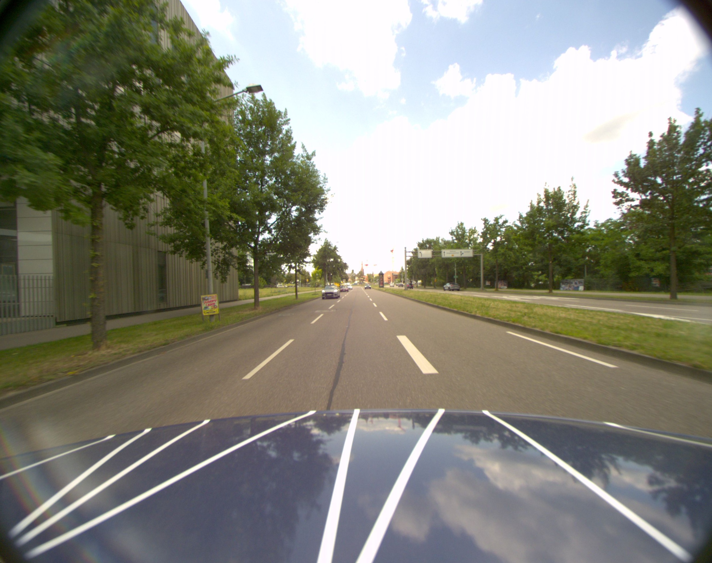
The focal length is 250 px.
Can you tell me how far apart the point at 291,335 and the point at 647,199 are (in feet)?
77.6

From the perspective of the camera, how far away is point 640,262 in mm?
24928

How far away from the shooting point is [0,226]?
10826 mm

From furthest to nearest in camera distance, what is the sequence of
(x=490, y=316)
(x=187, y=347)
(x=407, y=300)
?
(x=407, y=300) > (x=490, y=316) > (x=187, y=347)

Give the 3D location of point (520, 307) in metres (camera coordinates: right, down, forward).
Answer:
(7.20, 1.02, 11.04)

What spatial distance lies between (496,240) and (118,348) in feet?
122

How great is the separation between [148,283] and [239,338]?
11.8 meters

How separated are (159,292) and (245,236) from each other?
9384 millimetres

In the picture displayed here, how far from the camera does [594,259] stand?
3405 centimetres

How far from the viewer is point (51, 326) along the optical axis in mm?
10643

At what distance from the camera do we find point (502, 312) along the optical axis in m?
9.30

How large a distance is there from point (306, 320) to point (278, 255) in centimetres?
1034

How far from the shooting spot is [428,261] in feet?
207

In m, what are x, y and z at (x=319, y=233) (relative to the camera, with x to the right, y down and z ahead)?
(-2.54, -3.43, 16.90)

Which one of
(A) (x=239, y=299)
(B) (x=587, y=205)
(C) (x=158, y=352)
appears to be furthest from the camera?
(A) (x=239, y=299)

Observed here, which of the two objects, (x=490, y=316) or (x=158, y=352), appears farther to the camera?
(x=490, y=316)

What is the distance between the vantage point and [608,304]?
14188 millimetres

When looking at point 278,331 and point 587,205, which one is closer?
point 278,331

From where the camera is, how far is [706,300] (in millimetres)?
14241

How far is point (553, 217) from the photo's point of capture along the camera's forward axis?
2473cm

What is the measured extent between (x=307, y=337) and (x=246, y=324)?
426 cm

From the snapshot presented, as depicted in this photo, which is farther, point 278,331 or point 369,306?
point 369,306

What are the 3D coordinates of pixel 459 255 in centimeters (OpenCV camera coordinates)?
(1638, -467, 4021)
